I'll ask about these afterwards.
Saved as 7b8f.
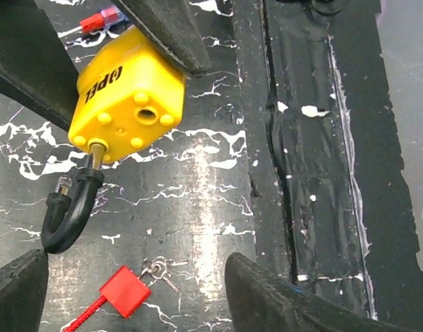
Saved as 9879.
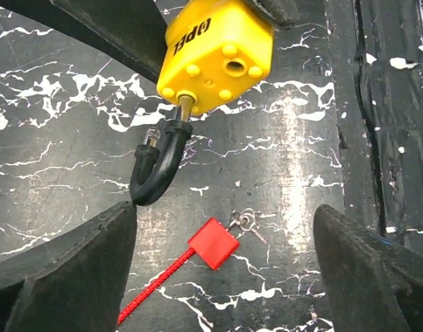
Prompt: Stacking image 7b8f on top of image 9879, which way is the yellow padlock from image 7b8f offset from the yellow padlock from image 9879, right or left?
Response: left

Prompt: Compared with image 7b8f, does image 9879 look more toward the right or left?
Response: left

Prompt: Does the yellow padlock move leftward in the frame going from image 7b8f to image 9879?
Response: no

